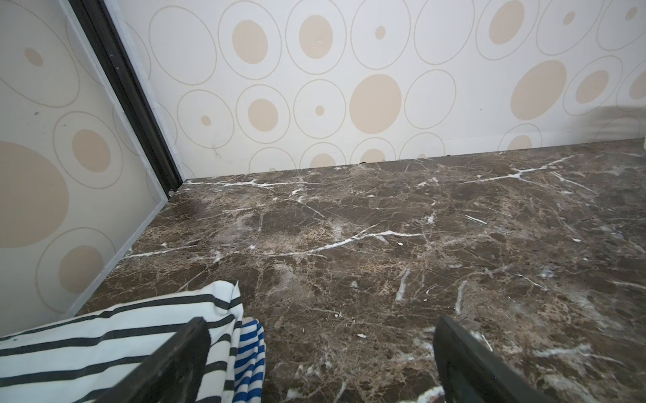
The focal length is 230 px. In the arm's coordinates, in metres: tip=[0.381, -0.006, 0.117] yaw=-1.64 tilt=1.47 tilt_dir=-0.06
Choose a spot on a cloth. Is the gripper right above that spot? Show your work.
Cloth: pixel (66, 360)
Where the gripper would land: below the picture
Gap right in the picture ~ -0.177 m
Gap up in the picture ~ 0.021 m
Picture right, in the arm's axes = (cos(yaw), sin(yaw)) = (cos(-1.64), sin(-1.64)) = (-0.069, -0.998)
Picture up, in the arm's axes = (-sin(yaw), cos(yaw)) = (0.998, -0.069)
Move = gap right * picture right + gap up * picture up = -0.177 * (-0.069, -0.998) + 0.021 * (0.998, -0.069) = (0.033, 0.175) m
Target = tip + move = (0.381, -0.006) + (0.033, 0.175) = (0.414, 0.169) m
Distance to move = sqrt(0.033**2 + 0.175**2) = 0.178 m
Lined up (within 0.02 m)? 0.178 >= 0.02, so no
